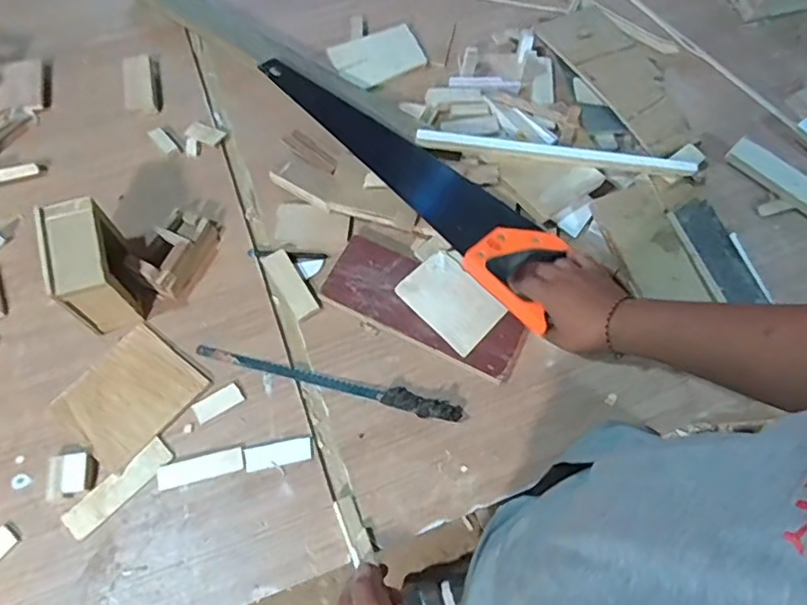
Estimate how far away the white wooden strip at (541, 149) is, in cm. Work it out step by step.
Edges: (414, 136), (698, 170)
True size ≈ 36.2 cm
Size in pixels = √((698 - 414)² + (170 - 136)²) = 286 px
Focal length ≈ 570 px
Distance = focal length × true size / size in pixels = 570 × 36.2 / 286 = 72.1 cm
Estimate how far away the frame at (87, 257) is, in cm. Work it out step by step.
Edges: (49, 204), (119, 330)
True size ≈ 16.1 cm
Size in pixels = √((119 - 49)² + (330 - 204)²) = 144 px
Distance = focal length × true size / size in pixels = 570 × 16.1 / 144 = 63.7 cm
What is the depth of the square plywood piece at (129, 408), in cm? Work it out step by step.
Edges: (81, 441), (175, 351)
True size ≈ 14.6 cm
Size in pixels = √((175 - 81)² + (441 - 351)²) = 130 px
Distance = focal length × true size / size in pixels = 570 × 14.6 / 130 = 64.0 cm
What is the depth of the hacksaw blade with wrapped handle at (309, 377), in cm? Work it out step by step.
Edges: (201, 345), (463, 417)
True size ≈ 31.1 cm
Size in pixels = √((463 - 201)² + (417 - 345)²) = 272 px
Distance = focal length × true size / size in pixels = 570 × 31.1 / 272 = 65.2 cm
